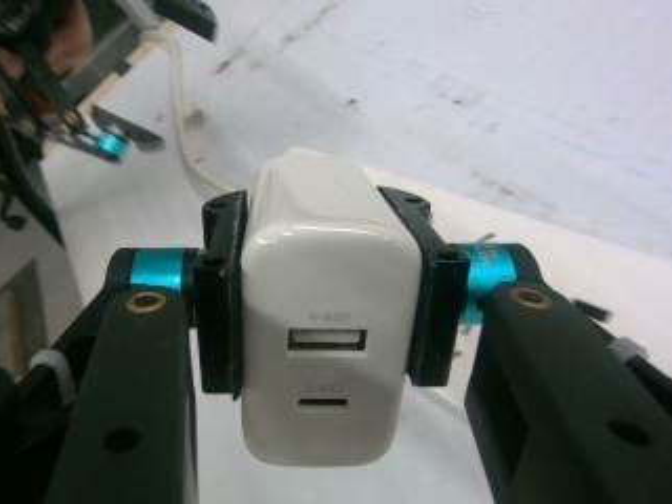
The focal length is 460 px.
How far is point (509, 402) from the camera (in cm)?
6.9
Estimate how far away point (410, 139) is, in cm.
28.7
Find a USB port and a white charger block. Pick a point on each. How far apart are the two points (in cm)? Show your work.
USB port: pixel (326, 341), depth ≈ 8.7 cm
White charger block: pixel (332, 253), depth ≈ 8.0 cm
Offset in the image plane ≈ 1.7 cm
Depth offset = 8.7 - 8.0 = 0.7 cm
Straight-line distance = √(offset in the image plane² + depth offset²) = √(1.7² + 0.7²) = 1.8 cm
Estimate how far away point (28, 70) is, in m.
0.24
